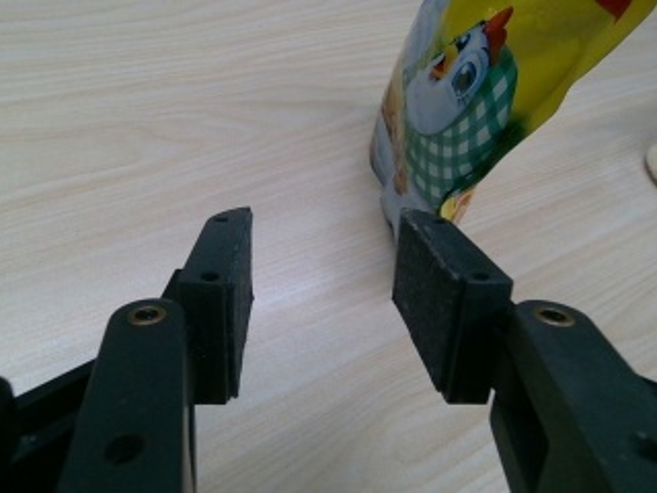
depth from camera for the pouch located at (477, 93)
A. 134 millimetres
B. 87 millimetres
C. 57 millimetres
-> A
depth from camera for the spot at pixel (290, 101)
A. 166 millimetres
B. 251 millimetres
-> B
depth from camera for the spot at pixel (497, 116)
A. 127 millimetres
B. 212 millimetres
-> A
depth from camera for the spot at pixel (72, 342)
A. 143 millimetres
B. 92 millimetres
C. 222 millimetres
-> A
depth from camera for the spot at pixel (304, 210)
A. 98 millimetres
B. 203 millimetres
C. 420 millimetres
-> B
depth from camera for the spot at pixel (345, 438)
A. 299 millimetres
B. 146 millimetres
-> B
